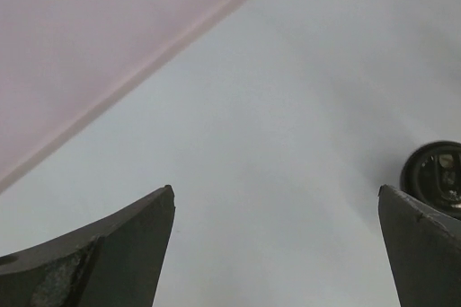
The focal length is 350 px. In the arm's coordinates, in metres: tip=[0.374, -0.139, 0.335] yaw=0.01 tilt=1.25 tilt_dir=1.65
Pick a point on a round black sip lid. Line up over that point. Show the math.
Round black sip lid: at (447, 175)
Going straight down, the gripper lands at: (329, 251)
Error right in the picture ≈ 0.128 m
Error up in the picture ≈ 0.064 m
Picture right, in the arm's axes = (cos(yaw), sin(yaw)) = (cos(0.01), sin(0.01)) = (1.000, 0.010)
Picture up, in the arm's axes = (-sin(yaw), cos(yaw)) = (-0.010, 1.000)
Move = error right × picture right + error up × picture up = 0.128 × (1.000, 0.010) + 0.064 × (-0.010, 1.000) = (0.127, 0.065) m
New position = tip + move = (0.374, -0.139) + (0.127, 0.065) = (0.501, -0.074) m
Length of the move = √(0.127² + 0.065²) = 0.143 m
Already lined up (within 0.02 m)? 0.143 ≥ 0.02, so no
